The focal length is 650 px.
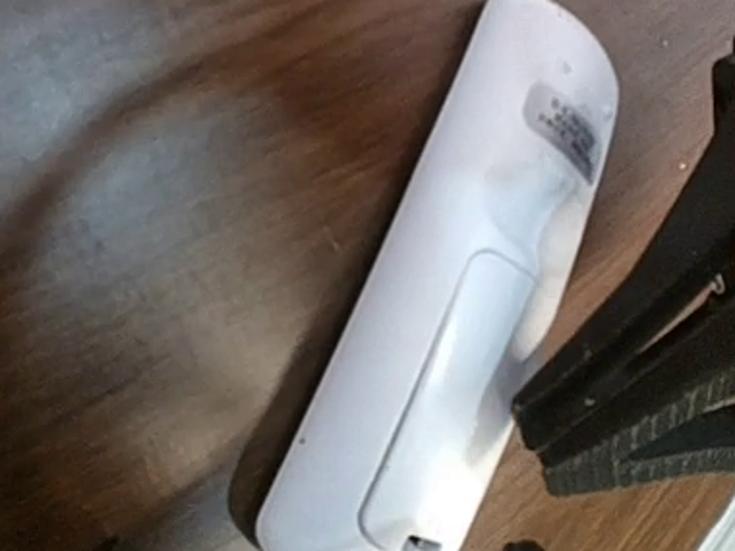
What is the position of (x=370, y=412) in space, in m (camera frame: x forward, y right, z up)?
(0.118, 0.001, -0.025)

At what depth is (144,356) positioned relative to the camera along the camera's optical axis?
0.111 metres

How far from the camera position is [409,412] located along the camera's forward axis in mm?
118

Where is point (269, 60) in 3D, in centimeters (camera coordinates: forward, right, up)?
(12.1, -1.9, 4.2)

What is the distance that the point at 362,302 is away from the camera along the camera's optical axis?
12.8 centimetres

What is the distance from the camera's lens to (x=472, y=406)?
124 mm

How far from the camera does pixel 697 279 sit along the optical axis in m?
0.104

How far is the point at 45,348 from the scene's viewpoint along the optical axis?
0.101 metres

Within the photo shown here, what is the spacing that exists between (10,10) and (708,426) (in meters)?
0.147

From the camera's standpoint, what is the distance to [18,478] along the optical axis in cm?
9.9

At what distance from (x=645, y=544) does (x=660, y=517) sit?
11mm

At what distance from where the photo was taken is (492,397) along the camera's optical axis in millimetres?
127

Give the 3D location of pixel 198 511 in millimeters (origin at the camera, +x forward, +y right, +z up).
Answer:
(118, -32, -46)

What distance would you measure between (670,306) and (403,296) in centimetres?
4.9

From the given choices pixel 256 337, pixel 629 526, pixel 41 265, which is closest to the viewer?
pixel 41 265

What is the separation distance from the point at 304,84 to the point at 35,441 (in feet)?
0.278

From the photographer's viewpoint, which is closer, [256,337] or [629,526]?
[256,337]

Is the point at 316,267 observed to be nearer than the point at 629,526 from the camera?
Yes

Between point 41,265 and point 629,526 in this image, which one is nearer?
point 41,265

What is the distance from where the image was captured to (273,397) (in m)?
0.125

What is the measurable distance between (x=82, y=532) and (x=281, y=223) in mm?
70

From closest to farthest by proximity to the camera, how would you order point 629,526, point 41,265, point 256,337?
point 41,265, point 256,337, point 629,526
